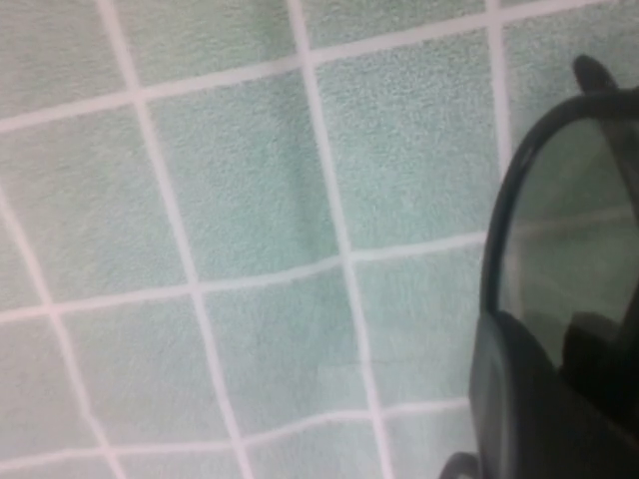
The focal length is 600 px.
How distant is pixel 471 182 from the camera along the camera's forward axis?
0.14 m

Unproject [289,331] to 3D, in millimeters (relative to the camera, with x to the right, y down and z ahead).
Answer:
(-6, 22, 156)

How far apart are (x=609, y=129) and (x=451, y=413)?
0.282 ft

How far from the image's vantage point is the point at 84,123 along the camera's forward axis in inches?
5.36

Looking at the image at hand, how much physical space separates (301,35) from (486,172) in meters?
0.05

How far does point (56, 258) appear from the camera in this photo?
150 millimetres

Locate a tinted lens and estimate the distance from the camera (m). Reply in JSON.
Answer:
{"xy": [569, 250], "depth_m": 0.125}

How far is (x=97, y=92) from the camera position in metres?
0.13

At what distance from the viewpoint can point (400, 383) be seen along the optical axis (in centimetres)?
16.2

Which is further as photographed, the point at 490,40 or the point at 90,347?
the point at 90,347

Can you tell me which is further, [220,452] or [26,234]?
[220,452]

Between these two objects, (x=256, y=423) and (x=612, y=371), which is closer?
(x=612, y=371)

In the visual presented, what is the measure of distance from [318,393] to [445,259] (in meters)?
0.05

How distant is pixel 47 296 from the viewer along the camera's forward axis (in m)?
0.15

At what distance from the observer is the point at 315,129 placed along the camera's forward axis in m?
0.14

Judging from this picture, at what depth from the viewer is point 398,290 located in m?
0.15

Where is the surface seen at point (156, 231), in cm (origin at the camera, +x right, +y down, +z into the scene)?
(-3.7, -0.4, 14.6)

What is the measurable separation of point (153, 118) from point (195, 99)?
0.01 m
